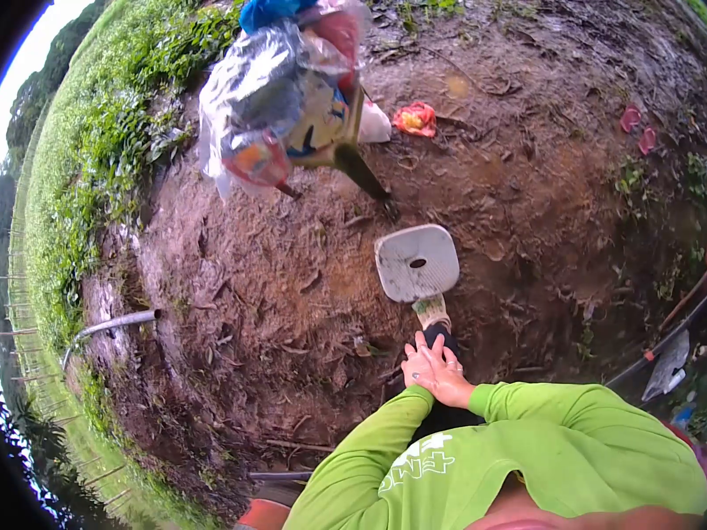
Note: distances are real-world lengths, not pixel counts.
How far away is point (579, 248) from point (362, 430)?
115.4 cm

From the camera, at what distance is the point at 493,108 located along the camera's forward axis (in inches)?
35.46

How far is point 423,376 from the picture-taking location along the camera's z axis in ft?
1.609

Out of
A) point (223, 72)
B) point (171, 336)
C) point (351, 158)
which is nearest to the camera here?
point (223, 72)

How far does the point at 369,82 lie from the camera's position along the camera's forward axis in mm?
1041

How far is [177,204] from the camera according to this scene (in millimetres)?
1311

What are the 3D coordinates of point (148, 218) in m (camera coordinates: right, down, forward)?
(-1.435, -0.310, 1.461)

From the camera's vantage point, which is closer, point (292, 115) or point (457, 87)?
point (292, 115)

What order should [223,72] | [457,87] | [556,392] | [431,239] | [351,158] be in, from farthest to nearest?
[457,87] → [431,239] → [351,158] → [223,72] → [556,392]

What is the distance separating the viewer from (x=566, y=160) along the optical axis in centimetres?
83.1

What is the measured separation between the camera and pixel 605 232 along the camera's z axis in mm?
825

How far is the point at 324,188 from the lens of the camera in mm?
1083

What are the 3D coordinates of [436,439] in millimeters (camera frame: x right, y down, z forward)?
(95, 213, 267)

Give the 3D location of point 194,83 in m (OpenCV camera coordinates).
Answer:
(-1.163, -1.255, 1.338)

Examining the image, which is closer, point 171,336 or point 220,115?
point 220,115

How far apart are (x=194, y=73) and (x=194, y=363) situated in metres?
1.936

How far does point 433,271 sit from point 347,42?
2.401ft

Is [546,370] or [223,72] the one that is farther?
[546,370]

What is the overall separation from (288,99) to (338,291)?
2.517 feet

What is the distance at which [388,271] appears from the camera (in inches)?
33.88

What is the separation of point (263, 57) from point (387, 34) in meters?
1.095

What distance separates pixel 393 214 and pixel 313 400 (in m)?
1.011

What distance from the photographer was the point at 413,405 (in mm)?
428
